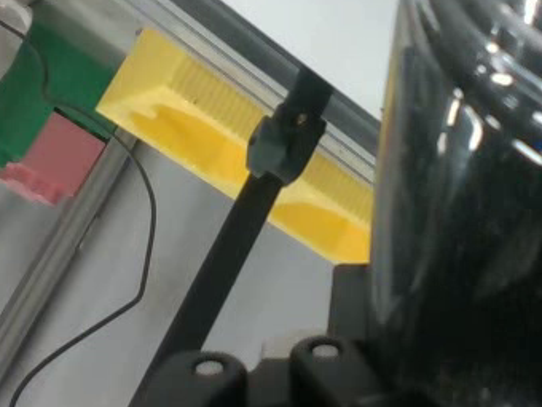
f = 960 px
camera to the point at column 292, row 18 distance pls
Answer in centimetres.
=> Approx. 46.8 centimetres.
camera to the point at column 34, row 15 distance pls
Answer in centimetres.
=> Approx. 213.4 centimetres.
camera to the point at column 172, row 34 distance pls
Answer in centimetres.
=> Approx. 67.1 centimetres.
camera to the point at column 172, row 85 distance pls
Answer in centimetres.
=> Approx. 69.1 centimetres.
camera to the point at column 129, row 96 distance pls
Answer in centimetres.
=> Approx. 74.3 centimetres.
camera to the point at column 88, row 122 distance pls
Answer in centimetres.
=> Approx. 219.1 centimetres.
